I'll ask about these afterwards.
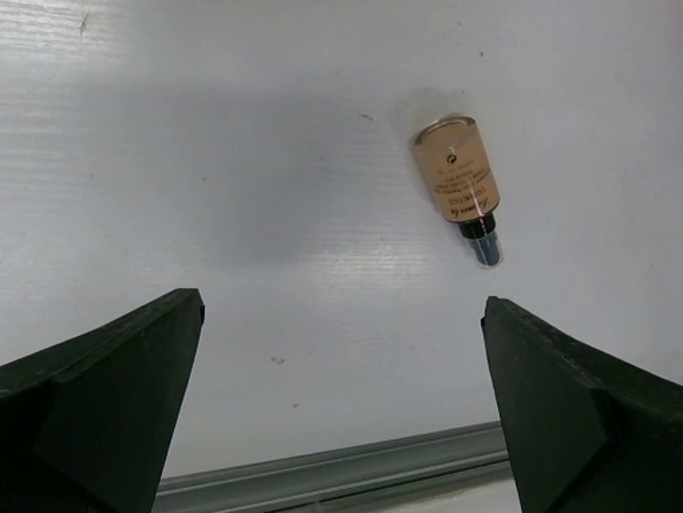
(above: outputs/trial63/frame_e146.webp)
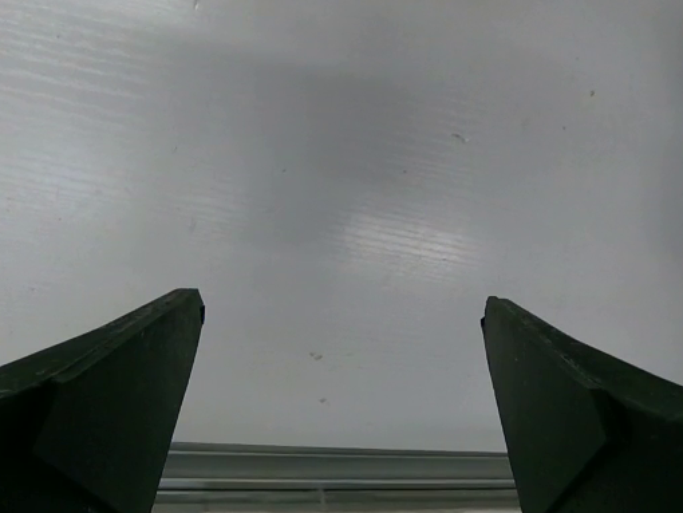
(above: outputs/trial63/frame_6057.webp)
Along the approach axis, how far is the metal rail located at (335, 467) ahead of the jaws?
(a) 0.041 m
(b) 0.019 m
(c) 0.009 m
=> (a)
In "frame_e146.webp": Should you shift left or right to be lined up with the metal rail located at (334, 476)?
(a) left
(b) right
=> (a)
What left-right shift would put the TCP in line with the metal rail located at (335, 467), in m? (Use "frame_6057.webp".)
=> left by 0.013 m
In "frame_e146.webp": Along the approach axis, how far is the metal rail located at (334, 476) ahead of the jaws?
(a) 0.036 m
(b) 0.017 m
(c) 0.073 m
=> (a)
